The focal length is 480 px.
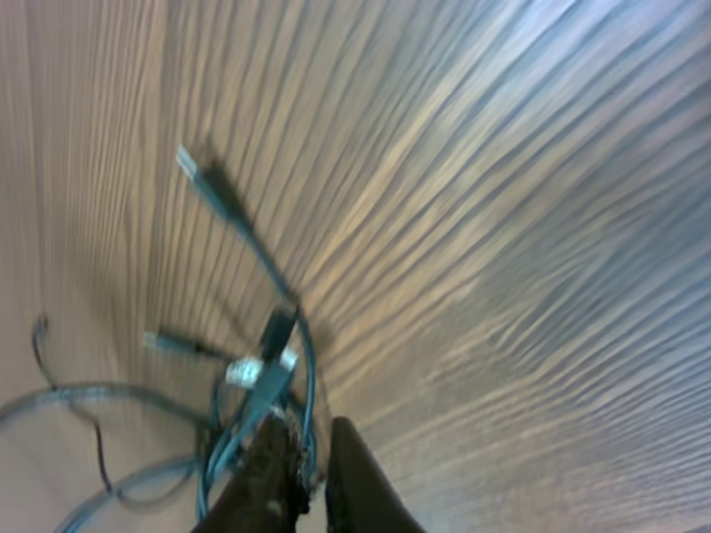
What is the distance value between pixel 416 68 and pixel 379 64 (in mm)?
13

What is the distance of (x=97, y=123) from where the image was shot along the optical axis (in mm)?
260

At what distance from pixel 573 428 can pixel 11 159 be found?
0.402 metres

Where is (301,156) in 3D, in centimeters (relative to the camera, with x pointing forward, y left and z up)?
(19.3, 2.2, 4.5)

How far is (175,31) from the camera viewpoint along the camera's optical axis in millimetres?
199

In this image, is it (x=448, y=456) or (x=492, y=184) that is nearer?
(x=492, y=184)

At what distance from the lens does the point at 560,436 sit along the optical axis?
0.189 metres

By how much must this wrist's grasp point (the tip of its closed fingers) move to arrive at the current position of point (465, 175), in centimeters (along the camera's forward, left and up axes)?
(6.6, -4.3, 6.4)

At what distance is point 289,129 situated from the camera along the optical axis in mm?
190

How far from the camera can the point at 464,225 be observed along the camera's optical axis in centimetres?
17.0

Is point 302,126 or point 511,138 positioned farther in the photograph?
point 302,126

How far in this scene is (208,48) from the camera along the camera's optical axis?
0.634 ft

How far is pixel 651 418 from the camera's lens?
0.545ft

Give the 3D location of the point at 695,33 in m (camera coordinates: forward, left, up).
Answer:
(0.116, -0.078, 0.054)

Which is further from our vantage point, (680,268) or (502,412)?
(502,412)

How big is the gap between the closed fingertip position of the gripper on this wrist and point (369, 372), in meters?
0.139

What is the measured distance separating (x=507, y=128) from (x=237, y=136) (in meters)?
0.115

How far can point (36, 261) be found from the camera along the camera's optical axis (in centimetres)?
40.8

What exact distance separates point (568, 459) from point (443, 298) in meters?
0.080

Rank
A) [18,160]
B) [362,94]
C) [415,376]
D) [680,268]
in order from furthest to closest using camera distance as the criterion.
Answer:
[18,160]
[415,376]
[362,94]
[680,268]

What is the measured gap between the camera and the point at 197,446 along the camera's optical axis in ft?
1.282

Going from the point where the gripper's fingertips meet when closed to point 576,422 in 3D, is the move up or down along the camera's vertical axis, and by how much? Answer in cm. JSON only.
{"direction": "down", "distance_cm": 2.3}

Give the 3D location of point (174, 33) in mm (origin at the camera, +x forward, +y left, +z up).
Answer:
(199, 78, 100)

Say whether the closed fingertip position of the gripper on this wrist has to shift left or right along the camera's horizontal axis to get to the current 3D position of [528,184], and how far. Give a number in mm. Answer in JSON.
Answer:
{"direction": "right", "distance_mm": 60}

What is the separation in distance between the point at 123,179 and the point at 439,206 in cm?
19.5

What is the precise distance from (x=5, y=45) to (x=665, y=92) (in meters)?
0.342

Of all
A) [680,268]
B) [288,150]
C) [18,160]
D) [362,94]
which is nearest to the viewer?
[680,268]
